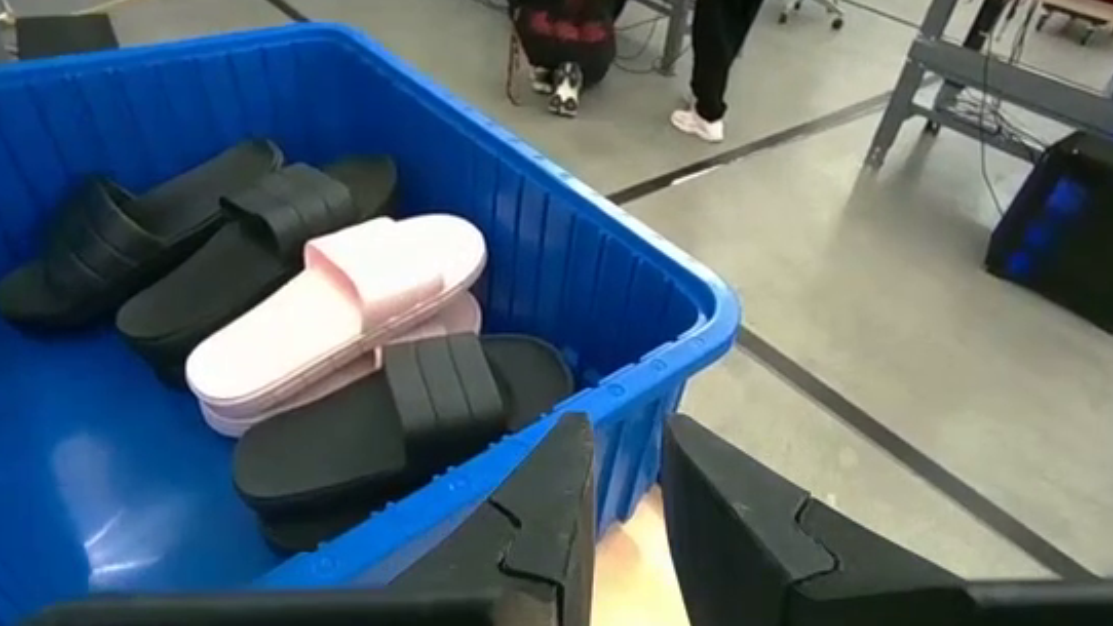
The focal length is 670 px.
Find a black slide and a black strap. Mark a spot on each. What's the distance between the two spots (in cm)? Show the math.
Black slide: pixel (122, 237), depth ≈ 56.5 cm
Black strap: pixel (296, 206), depth ≈ 55.8 cm
Offset in the image plane ≈ 15.5 cm
Depth offset = 56.5 - 55.8 = 0.7 cm
Straight-line distance = sqrt(offset in the image plane^2 + depth offset^2) = sqrt(15.5^2 + 0.7^2) = 15.5 cm
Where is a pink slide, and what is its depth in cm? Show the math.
Location: (391, 267)
Edge pixels: (189, 382), (469, 222)
Size in pixels = sqrt((469 - 189)^2 + (382 - 222)^2) = 322 px
Real size ≈ 25.0 cm
Depth = focal length * real size / size in pixels = 670 * 25.0 / 322 = 52.0 cm
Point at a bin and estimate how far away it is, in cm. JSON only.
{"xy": [81, 501], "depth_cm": 47.9}
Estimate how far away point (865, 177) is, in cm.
290.6
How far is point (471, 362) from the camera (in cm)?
45.9
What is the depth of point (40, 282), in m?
0.59
